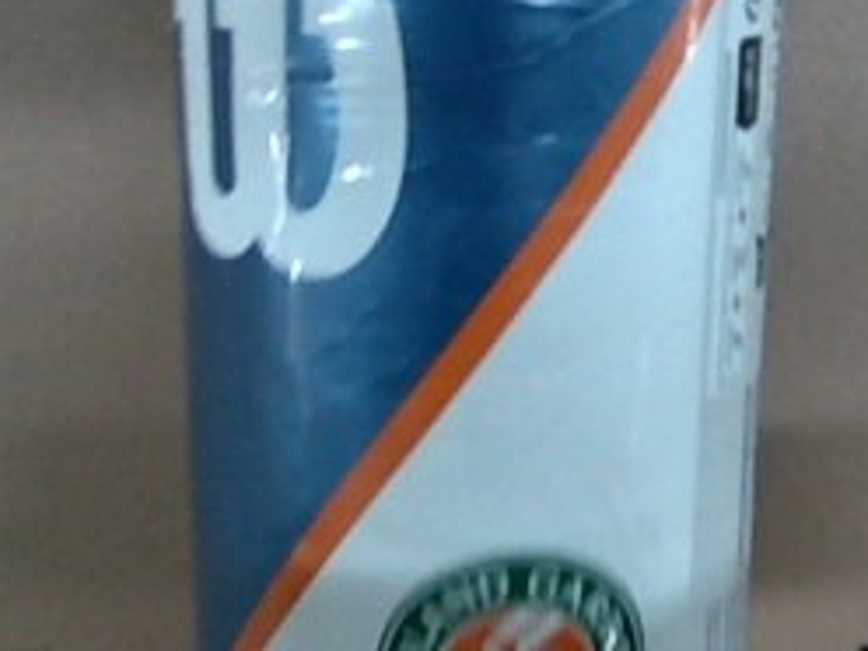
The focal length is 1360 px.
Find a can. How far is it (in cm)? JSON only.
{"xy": [477, 1], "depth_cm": 12.2}
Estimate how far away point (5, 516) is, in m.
0.220
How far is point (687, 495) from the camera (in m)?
0.140
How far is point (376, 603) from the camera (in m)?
0.134
